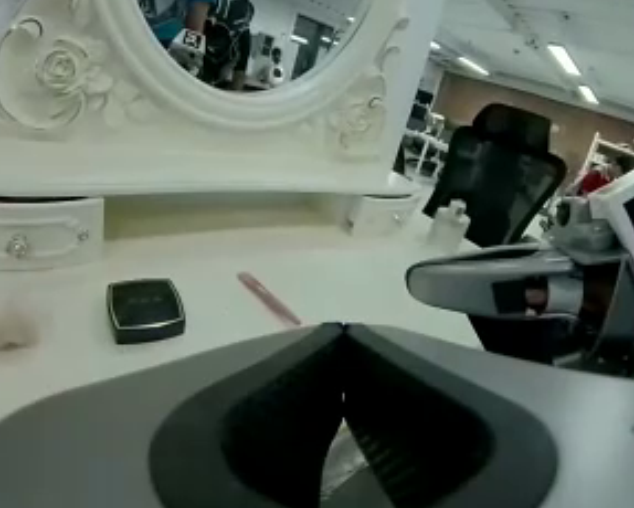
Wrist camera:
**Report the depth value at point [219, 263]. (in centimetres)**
42.0 cm

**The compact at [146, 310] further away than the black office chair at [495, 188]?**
No

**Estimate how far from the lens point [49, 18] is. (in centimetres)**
26.6 cm

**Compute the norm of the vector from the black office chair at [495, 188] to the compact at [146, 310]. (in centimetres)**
133.1 cm

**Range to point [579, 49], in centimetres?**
293.2 cm

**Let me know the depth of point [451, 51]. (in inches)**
147.6 in

